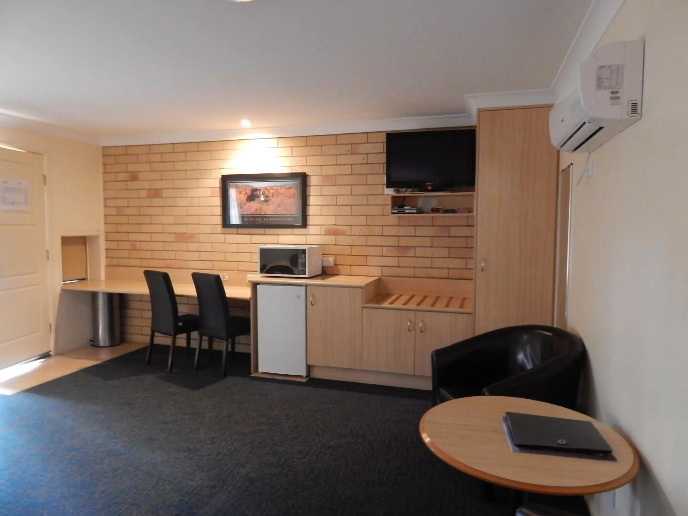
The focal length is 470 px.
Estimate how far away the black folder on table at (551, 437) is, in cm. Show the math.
Edge pixels: (506, 430), (607, 442)
Real size ≈ 36.1 cm
Size in pixels = √((607 − 506)² + (442 − 430)²) = 102 px
Distance from the camera = focal length × real size / size in pixels = 470 × 36.1 / 102 = 166.3 cm
